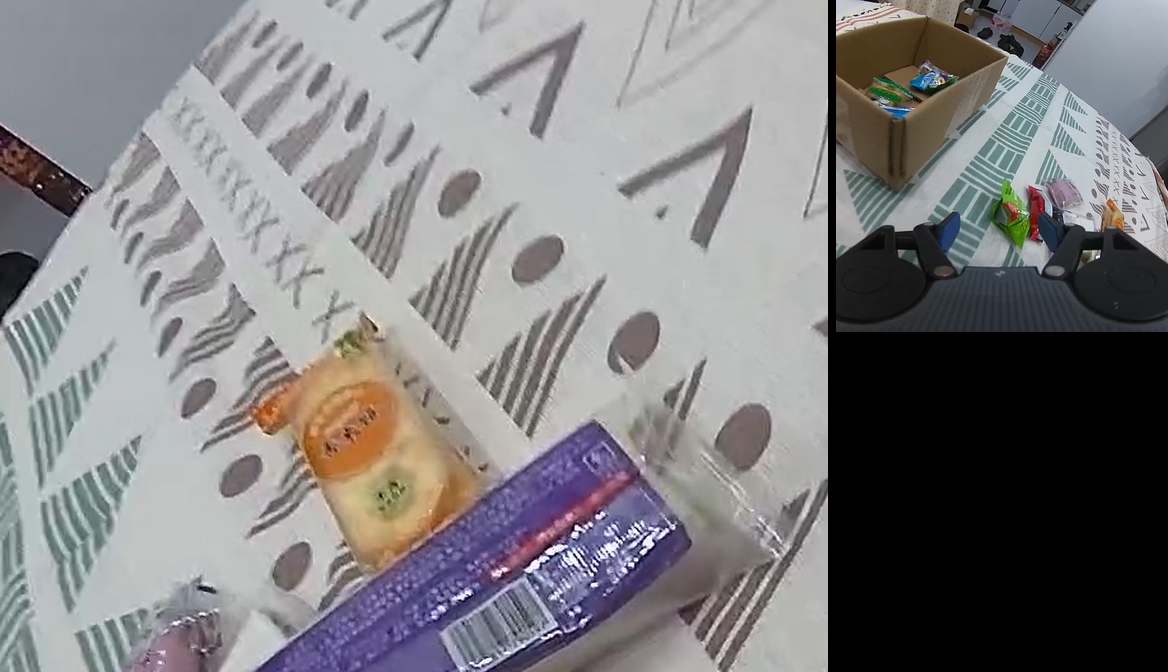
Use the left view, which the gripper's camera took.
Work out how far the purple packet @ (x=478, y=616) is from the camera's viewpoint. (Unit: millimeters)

187 millimeters.

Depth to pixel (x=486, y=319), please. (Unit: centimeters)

27.8 centimeters.

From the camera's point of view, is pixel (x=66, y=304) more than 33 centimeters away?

Yes.

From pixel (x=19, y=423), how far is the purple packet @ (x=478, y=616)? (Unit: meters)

0.370 meters.

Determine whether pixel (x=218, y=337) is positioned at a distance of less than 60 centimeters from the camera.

Yes.

